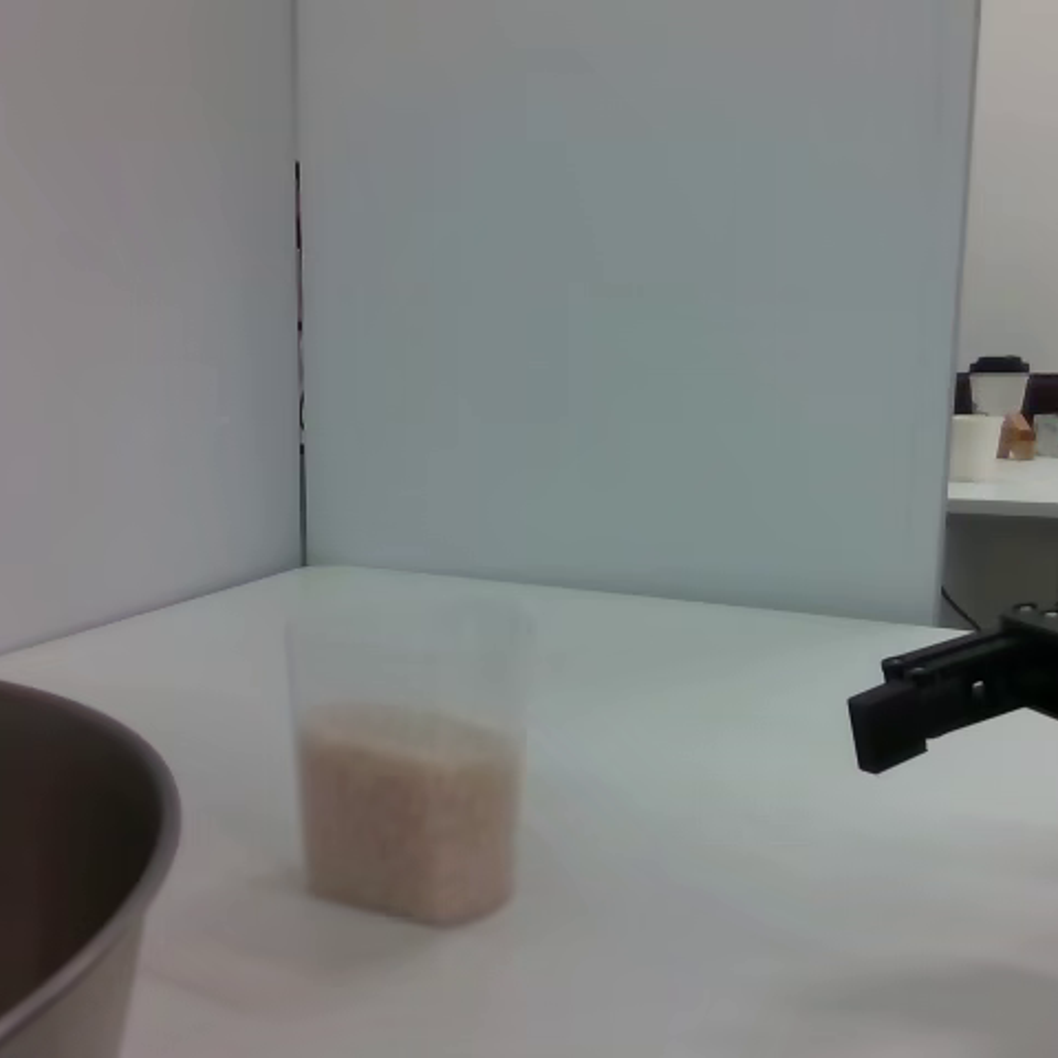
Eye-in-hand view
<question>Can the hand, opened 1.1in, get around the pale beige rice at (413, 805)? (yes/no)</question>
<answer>No</answer>
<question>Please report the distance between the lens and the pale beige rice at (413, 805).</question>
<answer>About 35.6cm</answer>
